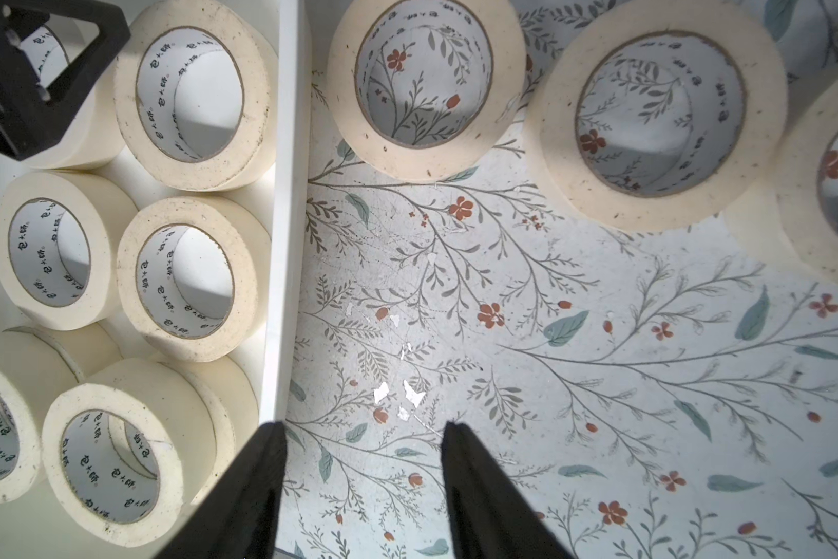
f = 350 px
Distance from the jaw tips to the tape rolls @ (155, 75) along the approach axis? A rough figure will do. Answer: 21 centimetres
Right or left: which way to slide the gripper toward the tape rolls @ (155, 75)? Answer: Left
Am I supposed to move up or down in my camera frame to point at the tape rolls @ (155, 75)? Answer: Up
